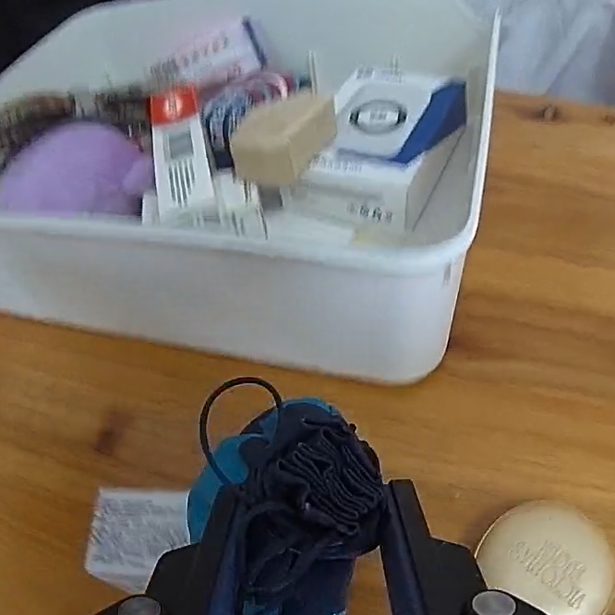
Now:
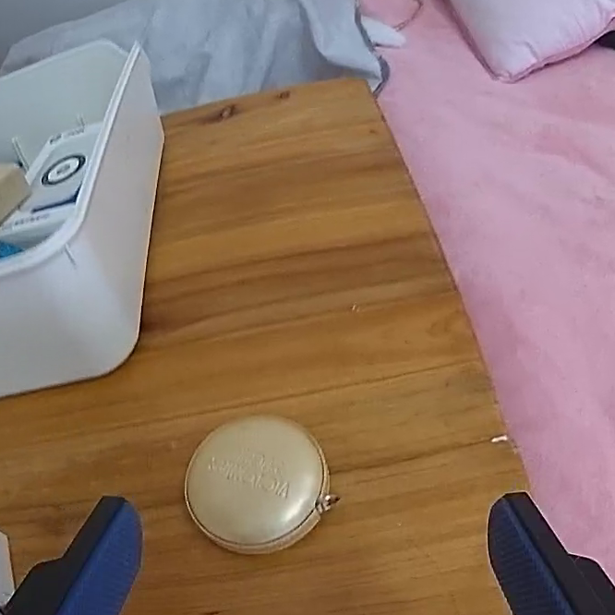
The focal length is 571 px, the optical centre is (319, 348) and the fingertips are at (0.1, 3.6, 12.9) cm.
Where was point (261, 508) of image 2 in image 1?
[549, 610]
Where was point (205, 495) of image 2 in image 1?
[498, 577]
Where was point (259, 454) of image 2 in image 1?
[562, 553]
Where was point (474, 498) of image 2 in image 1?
out of view
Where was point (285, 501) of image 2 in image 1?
[577, 611]
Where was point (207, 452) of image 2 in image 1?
[508, 530]
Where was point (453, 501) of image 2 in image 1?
out of view
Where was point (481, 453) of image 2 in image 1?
out of view
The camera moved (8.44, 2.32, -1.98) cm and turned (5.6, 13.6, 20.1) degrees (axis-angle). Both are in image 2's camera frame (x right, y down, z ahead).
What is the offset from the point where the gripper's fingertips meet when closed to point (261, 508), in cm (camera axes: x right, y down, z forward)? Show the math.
Match in image 1: (549, 610)
Lens distortion: too large to triangulate
Depth by eye ≈ 18.9 cm
Right of the camera ≈ -2.0 cm
Down from the camera ≈ 5.5 cm
From the fingertips = (right, down, depth) - fingertips = (-2.0, 5.5, 18.9) - (0.1, 3.6, 12.9) = (-2.1, 1.9, 6.0) cm
Would the fingertips close on that exact spot? no
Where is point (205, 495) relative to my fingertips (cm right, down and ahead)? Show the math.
Match in image 1: (498, 577)
Lens distortion: too large to triangulate
Depth by eye ≈ 19.6 cm
Right of the camera ≈ -4.1 cm
Down from the camera ≈ 5.2 cm
From the fingertips = (right, down, depth) - fingertips = (-4.1, 5.2, 19.6) - (0.1, 3.6, 12.9) = (-4.2, 1.6, 6.7) cm
Would the fingertips close on that exact spot? no
